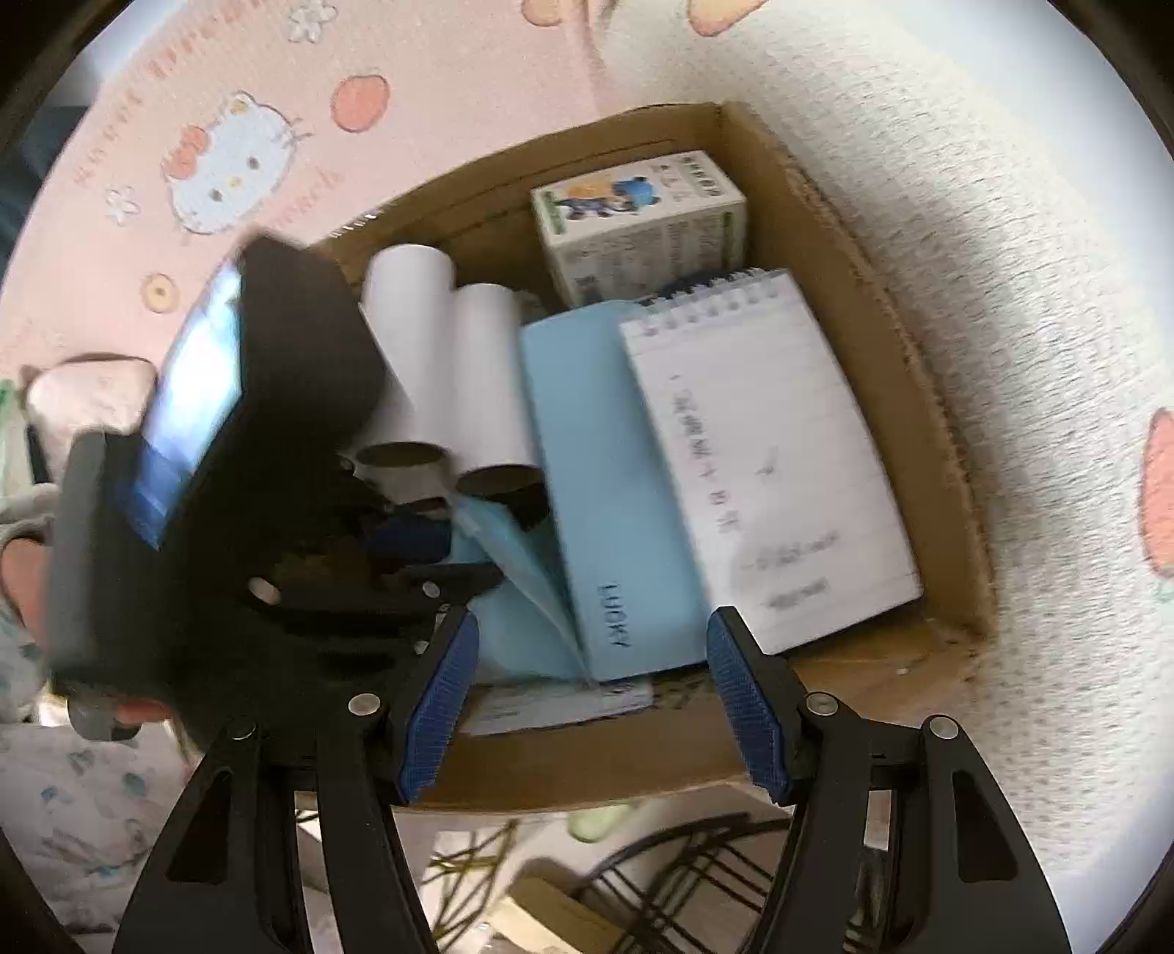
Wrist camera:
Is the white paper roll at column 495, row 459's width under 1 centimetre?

No.

